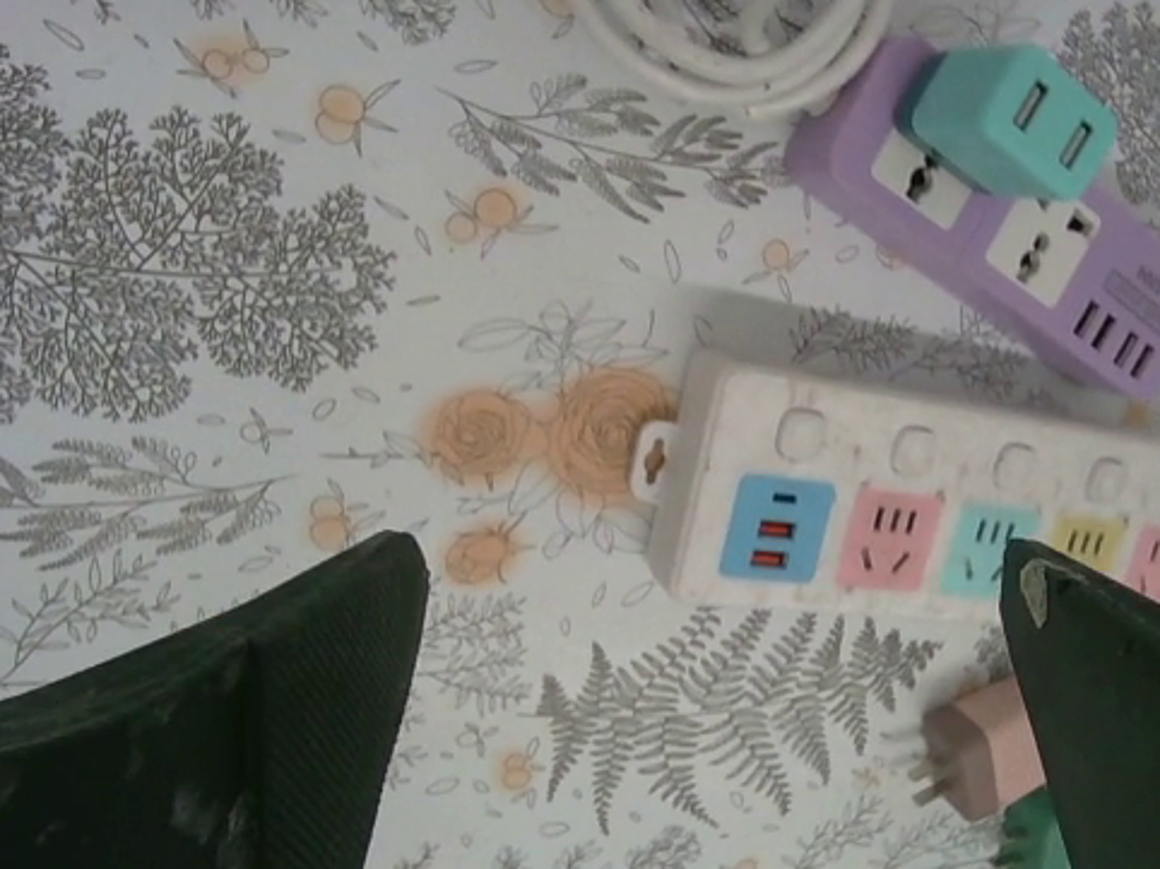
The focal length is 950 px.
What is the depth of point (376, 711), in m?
0.129
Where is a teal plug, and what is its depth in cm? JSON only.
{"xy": [1007, 121], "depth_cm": 23.6}
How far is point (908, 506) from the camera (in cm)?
31.2
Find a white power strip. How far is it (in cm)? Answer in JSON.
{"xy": [809, 494], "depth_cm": 29.8}
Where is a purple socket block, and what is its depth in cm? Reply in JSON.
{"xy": [1134, 280], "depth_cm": 31.9}
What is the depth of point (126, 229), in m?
0.241
